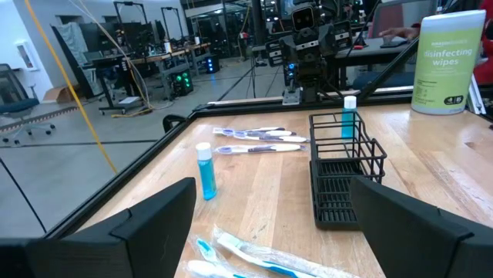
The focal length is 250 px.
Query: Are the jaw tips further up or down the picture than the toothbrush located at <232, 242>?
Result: Up.
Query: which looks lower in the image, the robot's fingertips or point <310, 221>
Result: Point <310, 221>.
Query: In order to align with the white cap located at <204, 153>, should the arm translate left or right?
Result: Left.
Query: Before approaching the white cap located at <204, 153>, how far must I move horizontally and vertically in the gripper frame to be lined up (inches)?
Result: Left: 3.1 in / down: 3.6 in.
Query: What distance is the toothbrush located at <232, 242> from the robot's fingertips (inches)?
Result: 9.1 in.
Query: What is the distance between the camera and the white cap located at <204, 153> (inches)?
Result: 15.1 in.
